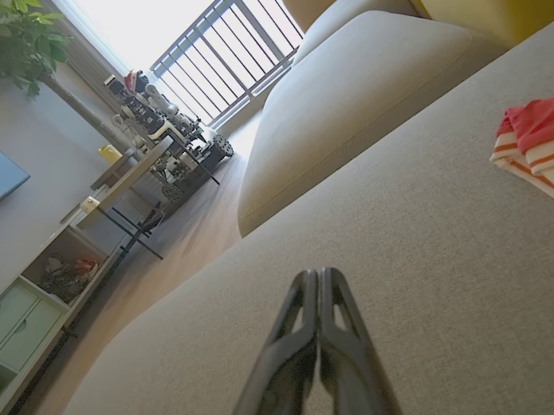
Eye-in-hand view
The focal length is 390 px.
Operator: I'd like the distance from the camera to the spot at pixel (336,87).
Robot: 88.4 cm.
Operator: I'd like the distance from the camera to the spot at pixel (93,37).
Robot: 399.0 cm.
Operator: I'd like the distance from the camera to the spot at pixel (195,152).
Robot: 325.0 cm.
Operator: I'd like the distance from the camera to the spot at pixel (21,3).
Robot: 331.5 cm.
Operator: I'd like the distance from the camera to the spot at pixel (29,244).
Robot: 270.4 cm.
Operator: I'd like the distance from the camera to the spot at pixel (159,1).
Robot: 395.6 cm.
